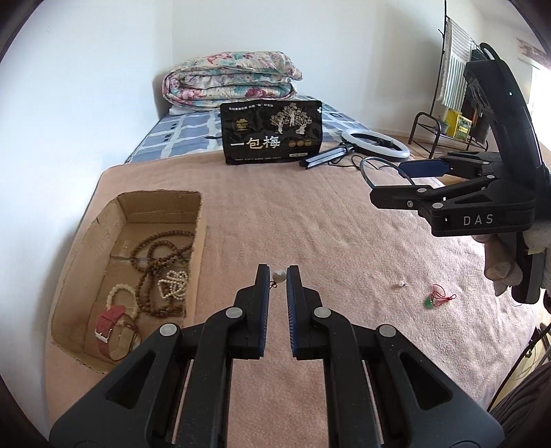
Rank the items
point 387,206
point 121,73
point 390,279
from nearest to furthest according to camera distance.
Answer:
point 387,206, point 390,279, point 121,73

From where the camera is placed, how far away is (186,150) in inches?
22.47

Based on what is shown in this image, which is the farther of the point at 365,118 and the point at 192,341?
the point at 365,118

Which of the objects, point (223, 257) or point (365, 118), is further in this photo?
point (365, 118)

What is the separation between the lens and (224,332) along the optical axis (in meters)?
0.067

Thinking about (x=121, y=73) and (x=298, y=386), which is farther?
(x=121, y=73)

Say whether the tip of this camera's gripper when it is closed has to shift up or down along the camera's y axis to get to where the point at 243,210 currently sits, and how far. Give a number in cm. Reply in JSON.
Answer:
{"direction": "up", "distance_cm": 4.8}

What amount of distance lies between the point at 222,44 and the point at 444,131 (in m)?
2.059

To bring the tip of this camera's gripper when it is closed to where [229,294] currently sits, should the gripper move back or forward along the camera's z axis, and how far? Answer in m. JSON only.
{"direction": "forward", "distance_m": 0.116}

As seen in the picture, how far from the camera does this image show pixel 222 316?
0.075m

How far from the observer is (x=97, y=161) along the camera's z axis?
395 mm

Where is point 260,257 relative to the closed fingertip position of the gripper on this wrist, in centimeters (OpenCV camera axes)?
(-2.1, 2.0, 16.1)

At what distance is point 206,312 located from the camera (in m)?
0.225

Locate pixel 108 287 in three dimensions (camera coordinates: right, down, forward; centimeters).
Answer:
(-23.7, 9.7, 21.9)

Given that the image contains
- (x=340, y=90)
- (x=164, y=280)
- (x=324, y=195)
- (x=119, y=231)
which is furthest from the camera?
(x=340, y=90)

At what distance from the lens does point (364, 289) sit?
25.5 centimetres

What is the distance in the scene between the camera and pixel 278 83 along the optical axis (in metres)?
0.976

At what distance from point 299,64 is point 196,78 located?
858 mm

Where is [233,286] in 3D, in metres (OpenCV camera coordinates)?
(-0.054, 0.086, 0.256)

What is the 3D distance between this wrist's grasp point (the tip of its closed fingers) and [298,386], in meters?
0.144

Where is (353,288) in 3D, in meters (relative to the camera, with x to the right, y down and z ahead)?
(0.101, 0.093, 0.256)

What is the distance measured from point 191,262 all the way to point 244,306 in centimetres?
14.2

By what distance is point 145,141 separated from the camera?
684 mm

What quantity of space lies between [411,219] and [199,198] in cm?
39.3

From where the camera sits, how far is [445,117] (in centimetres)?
146.9

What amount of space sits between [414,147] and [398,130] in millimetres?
293

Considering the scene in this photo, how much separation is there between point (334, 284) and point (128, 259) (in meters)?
0.297
